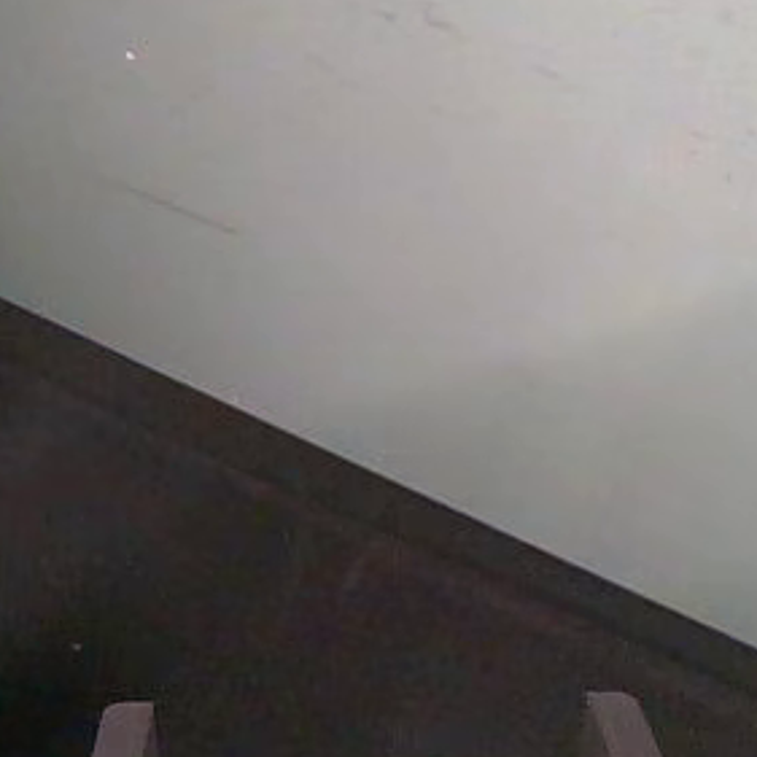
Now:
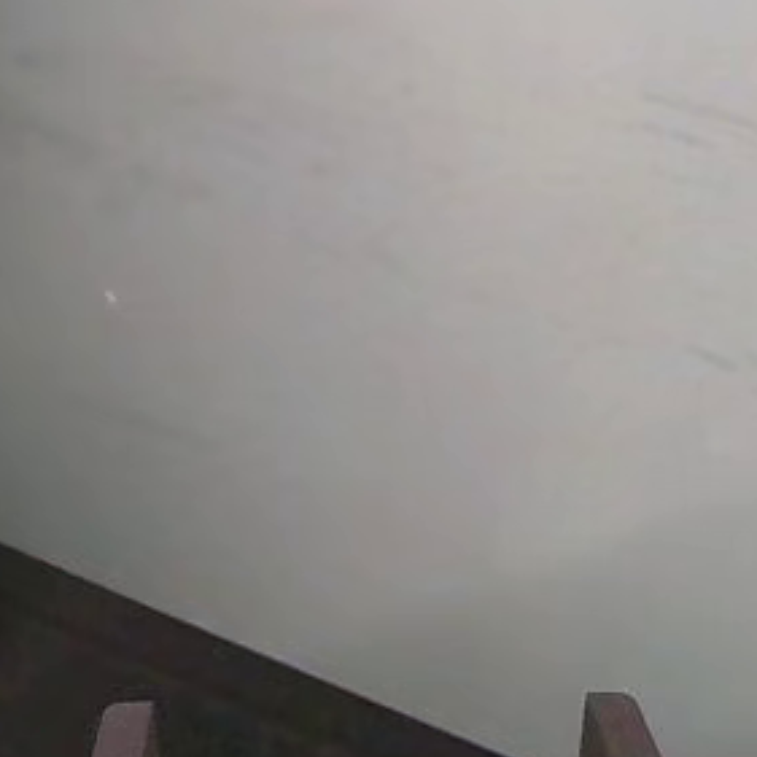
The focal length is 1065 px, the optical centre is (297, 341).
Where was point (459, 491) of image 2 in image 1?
[499, 292]
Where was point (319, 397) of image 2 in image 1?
[354, 181]
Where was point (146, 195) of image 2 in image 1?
out of view
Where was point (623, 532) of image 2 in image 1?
[673, 345]
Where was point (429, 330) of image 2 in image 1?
[484, 111]
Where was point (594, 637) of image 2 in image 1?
[627, 454]
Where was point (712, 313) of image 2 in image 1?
out of view
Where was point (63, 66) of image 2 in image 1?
out of view
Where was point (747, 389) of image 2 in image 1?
out of view
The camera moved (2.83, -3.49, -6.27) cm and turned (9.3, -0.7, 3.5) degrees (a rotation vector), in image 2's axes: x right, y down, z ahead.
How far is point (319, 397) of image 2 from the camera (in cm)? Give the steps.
In image 1: (354, 181)
Lens distortion: small
Without the rotation = (354, 181) rotated by (-9.3, 0.7, -3.5) degrees = (362, 351)
Disparity in y = 351 - 397 = -46 px
Pixels from centre = 351 - 341 = 10 px
Depth = (focal length · move down - pixels from centre · move ahead) / disparity = (1065 · (-3.49) - 10 · (-6.27)) / (-46) = (-3716.85 - (-62.7)) / (-46) = -3654.15 / (-46) = 79.4 cm
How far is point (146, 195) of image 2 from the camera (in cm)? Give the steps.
In image 1: out of view, so can't triangulate
Estimated depth ≈ 78.6 cm
